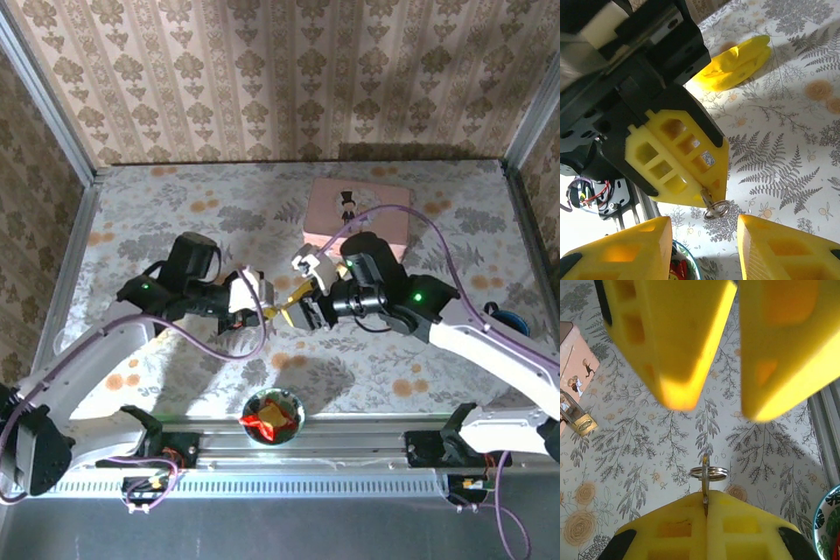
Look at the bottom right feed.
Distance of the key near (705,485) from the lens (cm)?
Estimated at 8.1 cm.

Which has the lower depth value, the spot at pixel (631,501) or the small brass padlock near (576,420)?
Going with the spot at pixel (631,501).

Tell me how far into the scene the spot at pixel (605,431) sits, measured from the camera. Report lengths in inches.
Around 13.8 in.

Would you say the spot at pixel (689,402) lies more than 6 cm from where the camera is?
yes

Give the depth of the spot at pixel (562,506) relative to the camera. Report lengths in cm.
30.0 cm or so.

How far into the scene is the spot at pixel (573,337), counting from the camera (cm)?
Roughly 35.5 cm from the viewpoint.

